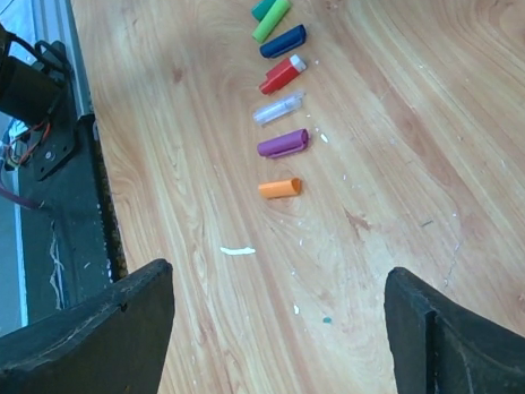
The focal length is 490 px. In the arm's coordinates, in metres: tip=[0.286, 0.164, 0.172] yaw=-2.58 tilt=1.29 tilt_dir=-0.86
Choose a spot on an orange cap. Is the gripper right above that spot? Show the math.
Orange cap: at (276, 189)
Going straight down, the gripper lands at: (420, 336)
Gap right in the picture: about -0.095 m
Gap up in the picture: about 0.110 m
Picture right, in the arm's axes = (cos(yaw), sin(yaw)) = (cos(-2.58), sin(-2.58)) = (-0.846, -0.533)
Picture up, in the arm's axes = (-sin(yaw), cos(yaw)) = (0.533, -0.846)
Move = gap right * picture right + gap up * picture up = -0.095 * (-0.846, -0.533) + 0.110 * (0.533, -0.846) = (0.139, -0.042) m
Goal = tip + move = (0.286, 0.164) + (0.139, -0.042) = (0.425, 0.122) m
Distance to move = sqrt(0.139^2 + (-0.042)^2) = 0.145 m
Lined up (within 0.02 m)? 0.145 >= 0.02, so no
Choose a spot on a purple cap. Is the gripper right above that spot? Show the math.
Purple cap: at (286, 144)
Going straight down, the gripper lands at: (420, 336)
Gap right in the picture: about -0.085 m
Gap up in the picture: about 0.145 m
Picture right, in the arm's axes = (cos(yaw), sin(yaw)) = (cos(-2.58), sin(-2.58)) = (-0.846, -0.533)
Picture up, in the arm's axes = (-sin(yaw), cos(yaw)) = (0.533, -0.846)
Move = gap right * picture right + gap up * picture up = -0.085 * (-0.846, -0.533) + 0.145 * (0.533, -0.846) = (0.149, -0.077) m
Goal = tip + move = (0.286, 0.164) + (0.149, -0.077) = (0.435, 0.087) m
Distance to move = sqrt(0.149^2 + (-0.077)^2) = 0.168 m
Lined up (within 0.02 m)? 0.168 >= 0.02, so no
